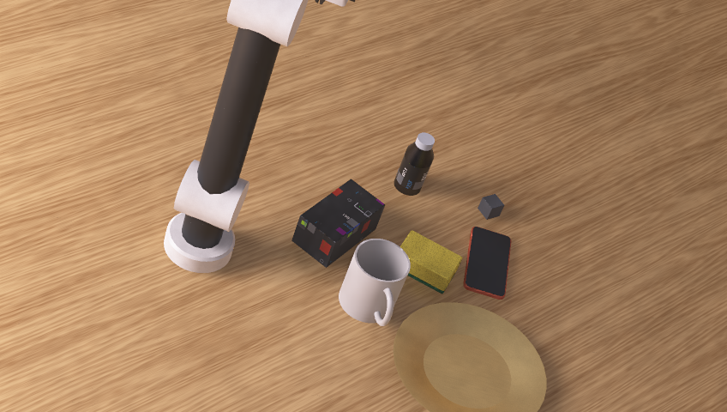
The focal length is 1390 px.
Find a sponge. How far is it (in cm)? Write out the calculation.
Position in the image: (430, 262)
Endpoints: (400, 247), (452, 275)
Size in the image = √((452 - 400)² + (275 - 247)²) = 59 px
Physical size ≈ 9.5 cm
Distance from the camera = focal length × physical size / size in the image = 1390 × 9.5 / 59 = 223.8 cm
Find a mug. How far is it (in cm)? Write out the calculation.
Position in the image: (369, 291)
Endpoints: (359, 320), (389, 241)
Size in the image = √((389 - 359)² + (320 - 241)²) = 85 px
Physical size ≈ 13.2 cm
Distance from the camera = focal length × physical size / size in the image = 1390 × 13.2 / 85 = 215.9 cm
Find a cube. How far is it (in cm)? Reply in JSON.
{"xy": [490, 206], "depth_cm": 238.4}
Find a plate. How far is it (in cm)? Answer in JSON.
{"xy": [468, 361], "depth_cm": 215.8}
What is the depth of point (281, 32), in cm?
186.6
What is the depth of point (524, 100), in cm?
266.2
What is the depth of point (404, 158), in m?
2.357
